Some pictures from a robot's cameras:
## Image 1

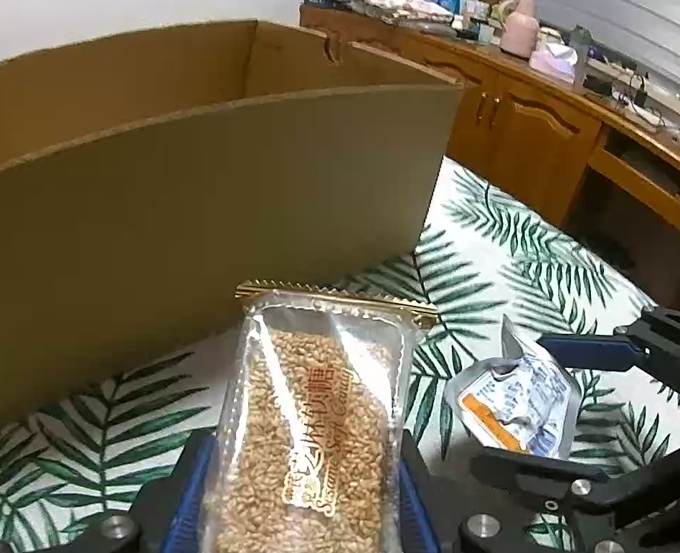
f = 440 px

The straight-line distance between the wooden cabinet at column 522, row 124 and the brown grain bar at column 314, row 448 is 145.8 cm.
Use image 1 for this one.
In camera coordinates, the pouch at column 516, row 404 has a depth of 17.7 cm.
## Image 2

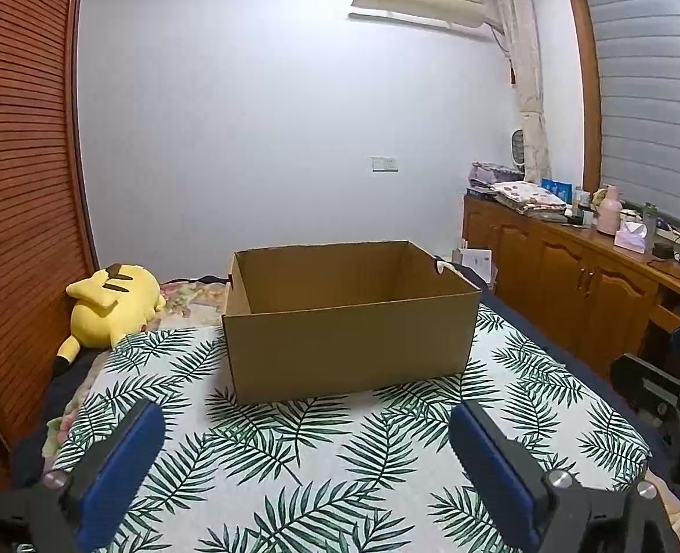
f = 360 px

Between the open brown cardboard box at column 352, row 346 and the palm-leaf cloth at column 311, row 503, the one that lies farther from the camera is the open brown cardboard box.
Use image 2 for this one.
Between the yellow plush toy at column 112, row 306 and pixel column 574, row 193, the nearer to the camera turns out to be the yellow plush toy at column 112, row 306.
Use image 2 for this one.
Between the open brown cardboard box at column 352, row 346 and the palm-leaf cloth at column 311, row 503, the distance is 18.1 cm.
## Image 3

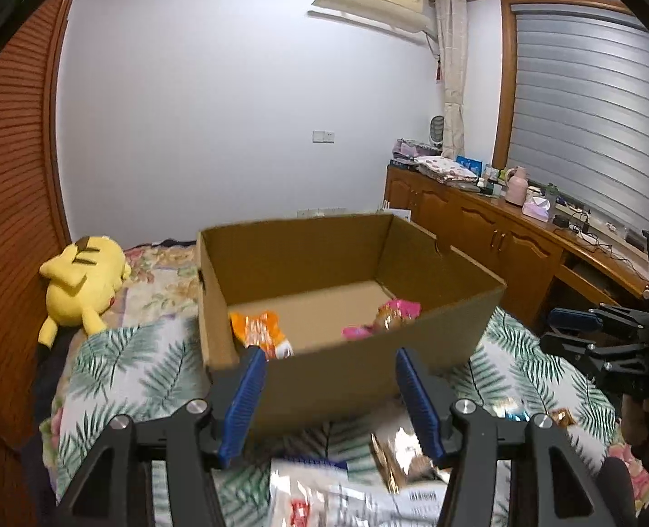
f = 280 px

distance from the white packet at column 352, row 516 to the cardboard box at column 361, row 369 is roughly 12.4 cm
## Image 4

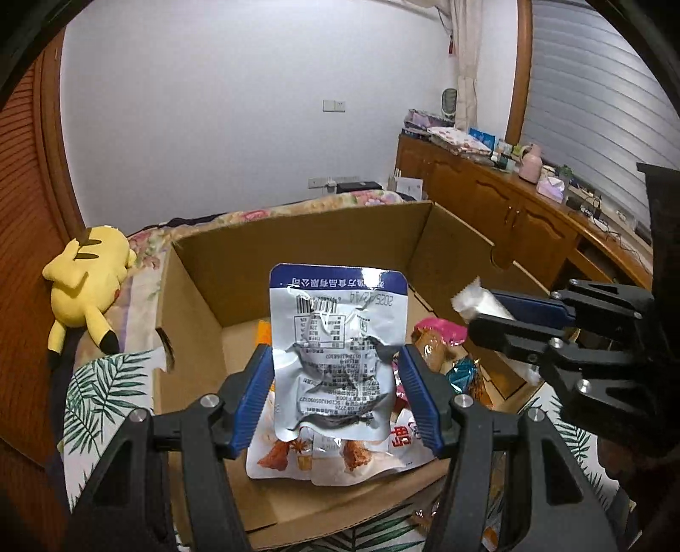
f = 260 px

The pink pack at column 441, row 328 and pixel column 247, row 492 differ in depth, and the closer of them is pixel column 247, row 492.
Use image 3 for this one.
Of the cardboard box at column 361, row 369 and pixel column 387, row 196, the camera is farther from pixel column 387, row 196.
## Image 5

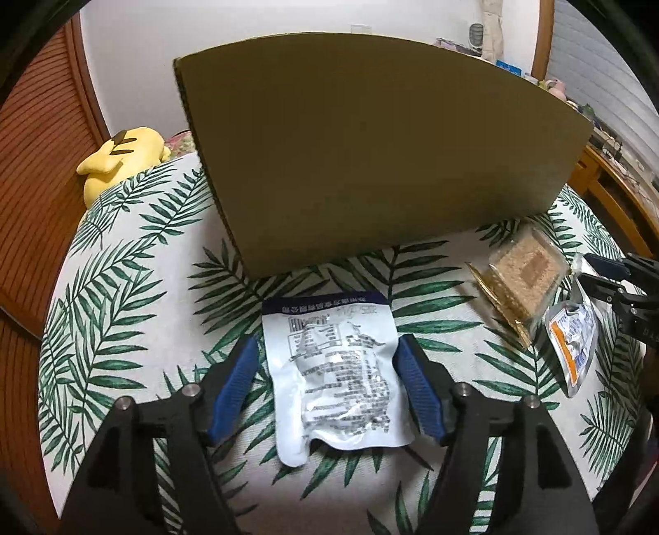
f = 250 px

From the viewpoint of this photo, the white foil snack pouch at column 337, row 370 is 9.9 cm away.
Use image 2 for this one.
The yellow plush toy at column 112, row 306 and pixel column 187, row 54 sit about 163.1 cm from each other.
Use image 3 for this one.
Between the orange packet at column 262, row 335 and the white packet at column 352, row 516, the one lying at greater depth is the orange packet.
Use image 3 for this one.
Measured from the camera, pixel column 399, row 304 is 38.7 cm away.
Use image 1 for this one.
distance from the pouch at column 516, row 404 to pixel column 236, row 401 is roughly 12.5 cm
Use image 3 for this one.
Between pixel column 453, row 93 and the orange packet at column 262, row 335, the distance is 220.9 cm.
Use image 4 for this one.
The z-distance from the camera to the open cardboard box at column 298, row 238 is 26.1 cm.
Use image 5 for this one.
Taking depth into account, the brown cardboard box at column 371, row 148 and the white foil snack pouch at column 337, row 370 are 9.2 cm apart.
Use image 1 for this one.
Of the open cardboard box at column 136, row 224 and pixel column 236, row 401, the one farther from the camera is the open cardboard box at column 136, row 224.
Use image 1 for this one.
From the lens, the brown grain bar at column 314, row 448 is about 10.6 cm away.
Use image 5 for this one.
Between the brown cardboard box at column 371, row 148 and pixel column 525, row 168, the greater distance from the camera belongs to pixel column 525, row 168.
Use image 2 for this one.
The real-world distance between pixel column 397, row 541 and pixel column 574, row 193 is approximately 215.2 cm.
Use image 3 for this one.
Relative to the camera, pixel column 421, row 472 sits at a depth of 18.2 cm.
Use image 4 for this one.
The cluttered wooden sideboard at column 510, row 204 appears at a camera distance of 117.3 cm.
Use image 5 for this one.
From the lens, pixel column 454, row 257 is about 15.9 cm away.
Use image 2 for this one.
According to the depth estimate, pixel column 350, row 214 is 227.2 cm from the camera.
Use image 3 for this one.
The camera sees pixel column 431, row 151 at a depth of 195.9 cm.
